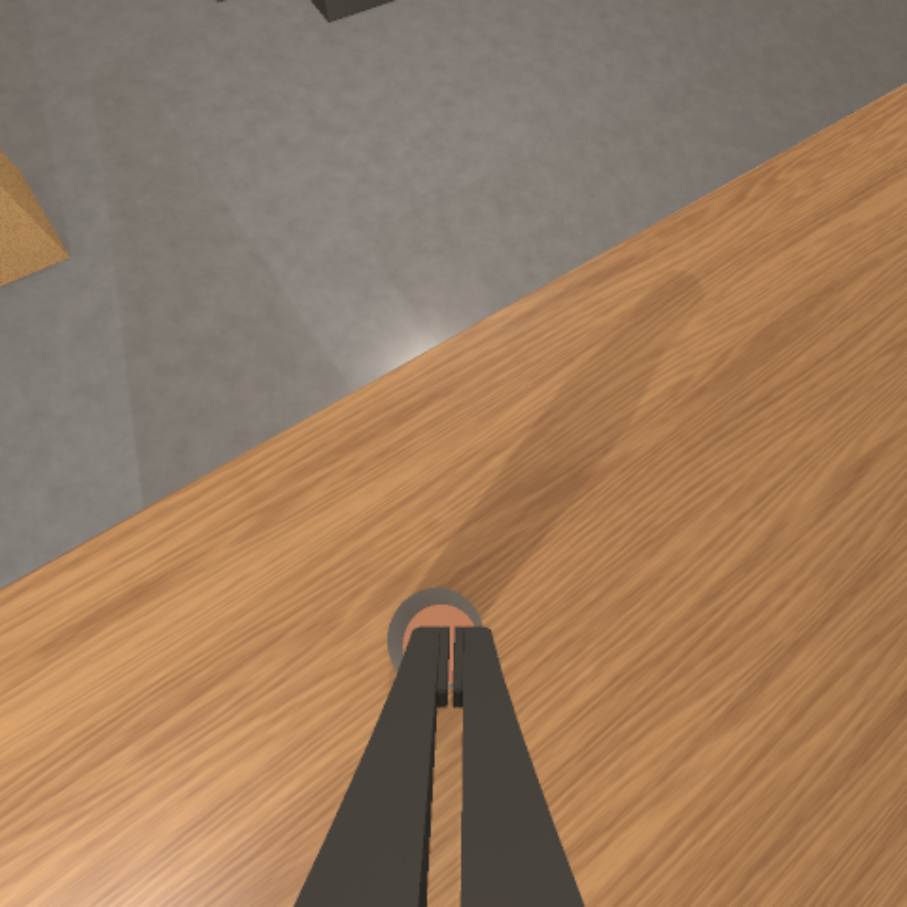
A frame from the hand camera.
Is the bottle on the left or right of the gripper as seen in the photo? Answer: left
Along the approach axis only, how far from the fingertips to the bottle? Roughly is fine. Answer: 69 millimeters
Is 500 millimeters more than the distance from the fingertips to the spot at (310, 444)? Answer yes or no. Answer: yes
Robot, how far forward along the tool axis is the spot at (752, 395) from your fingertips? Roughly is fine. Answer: 308 millimeters
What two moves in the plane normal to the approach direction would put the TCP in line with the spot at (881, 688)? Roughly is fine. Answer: right by 296 millimeters, down by 219 millimeters
